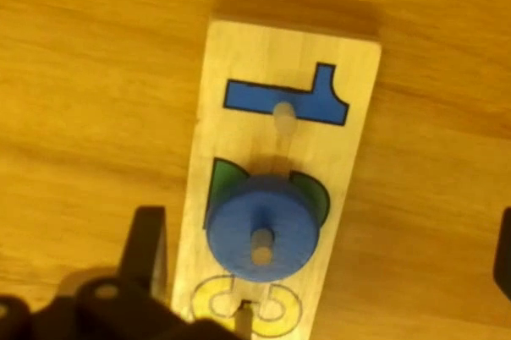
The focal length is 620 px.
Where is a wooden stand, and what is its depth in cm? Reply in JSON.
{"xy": [326, 147], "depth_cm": 20.2}
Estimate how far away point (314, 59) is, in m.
0.189
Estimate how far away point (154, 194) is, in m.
0.223
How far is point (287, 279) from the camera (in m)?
0.222
